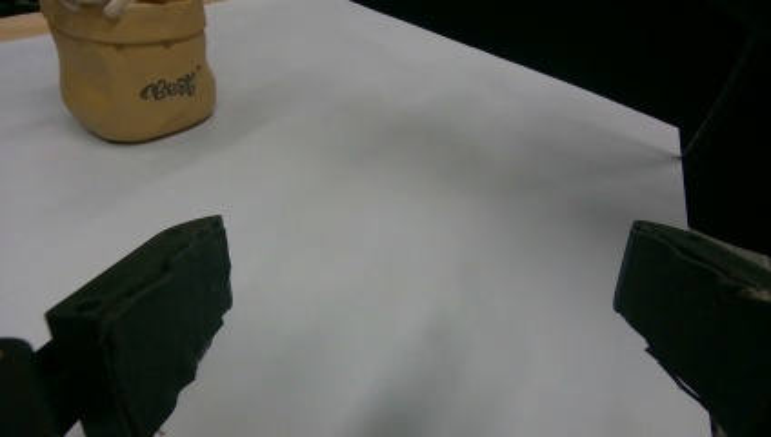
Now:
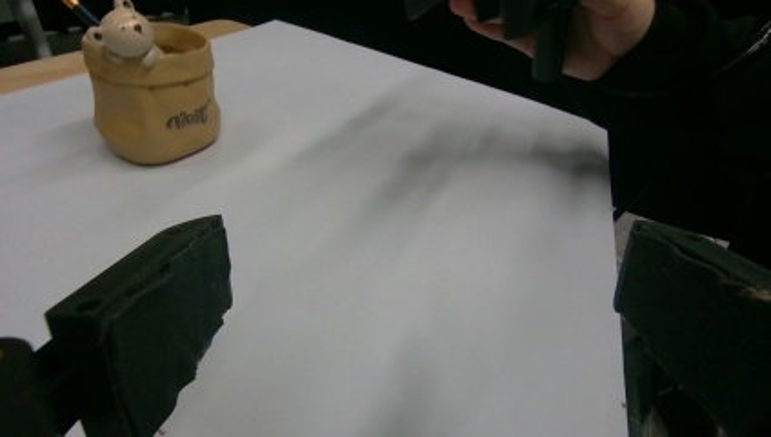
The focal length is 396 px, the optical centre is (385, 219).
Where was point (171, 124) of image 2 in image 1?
[147, 94]
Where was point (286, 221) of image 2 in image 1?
[282, 222]
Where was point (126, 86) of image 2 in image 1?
[87, 42]
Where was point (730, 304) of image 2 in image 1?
on the gripper
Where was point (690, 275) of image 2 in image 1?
on the gripper
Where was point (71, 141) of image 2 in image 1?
[36, 109]
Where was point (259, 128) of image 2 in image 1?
[262, 103]
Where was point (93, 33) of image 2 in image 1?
out of view
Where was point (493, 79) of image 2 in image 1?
[539, 58]
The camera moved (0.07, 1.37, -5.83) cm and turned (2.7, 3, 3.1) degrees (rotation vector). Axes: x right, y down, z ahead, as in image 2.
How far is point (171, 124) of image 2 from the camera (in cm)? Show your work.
Match in image 1: (147, 94)
Lens distortion: small
Without the rotation = (147, 94) rotated by (-2.7, -3, -3.1) degrees = (115, 124)
Parallax in x = 115 - 171 = -56 px
Pixels from centre = 115 - 385 = -270 px
Depth = (focal length × move right - pixels from centre × move ahead) / parallax = (396 × 0.07 - (-270) × (-5.83)) / (-56) = (27.72 - 1574.1) / (-56) = -1546.38 / (-56) = 27.6 cm
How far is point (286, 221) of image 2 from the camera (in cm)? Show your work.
Match in image 1: (282, 222)
Lens distortion: small
Without the rotation = (282, 222) rotated by (-2.7, -3, -3.1) degrees = (260, 247)
Parallax in x = 260 - 286 = -26 px
Pixels from centre = 260 - 385 = -125 px
Depth = (focal length × move right - pixels from centre × move ahead) / parallax = (396 × 0.07 - (-125) × (-5.83)) / (-26) = (27.72 - 728.75) / (-26) = -701.03 / (-26) = 27.0 cm
